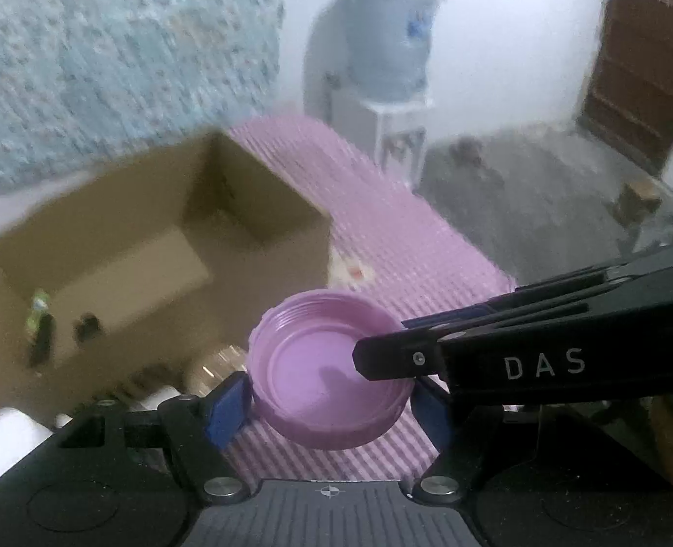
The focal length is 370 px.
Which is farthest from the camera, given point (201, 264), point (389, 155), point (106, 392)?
point (389, 155)

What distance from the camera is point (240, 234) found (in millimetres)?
391

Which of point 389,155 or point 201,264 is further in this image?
point 389,155

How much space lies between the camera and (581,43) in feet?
5.067

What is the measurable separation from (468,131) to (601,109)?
1315 mm

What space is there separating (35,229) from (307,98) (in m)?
0.963

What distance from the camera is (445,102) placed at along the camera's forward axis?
136.8 cm

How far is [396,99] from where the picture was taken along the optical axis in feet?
3.208

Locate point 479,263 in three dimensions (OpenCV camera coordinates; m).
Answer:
(0.156, -0.012, 0.378)

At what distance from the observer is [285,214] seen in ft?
0.994

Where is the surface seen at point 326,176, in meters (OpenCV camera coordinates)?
(-0.013, -0.128, 0.474)

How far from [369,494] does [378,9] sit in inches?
41.80

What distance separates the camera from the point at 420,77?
3.083 ft

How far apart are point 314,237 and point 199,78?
83.0 cm

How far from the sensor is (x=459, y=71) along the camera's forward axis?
1.288 m

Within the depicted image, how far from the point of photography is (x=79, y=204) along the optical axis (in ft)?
0.979

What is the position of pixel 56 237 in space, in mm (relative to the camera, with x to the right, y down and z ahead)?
(-287, -42, 296)

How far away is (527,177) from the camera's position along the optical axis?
4.660ft

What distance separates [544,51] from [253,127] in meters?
1.804

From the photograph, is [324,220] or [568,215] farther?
[568,215]

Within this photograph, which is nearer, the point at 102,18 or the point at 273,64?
the point at 102,18

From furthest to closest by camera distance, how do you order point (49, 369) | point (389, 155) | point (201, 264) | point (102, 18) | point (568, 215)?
point (568, 215), point (389, 155), point (102, 18), point (201, 264), point (49, 369)

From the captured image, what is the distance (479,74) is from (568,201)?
673 millimetres
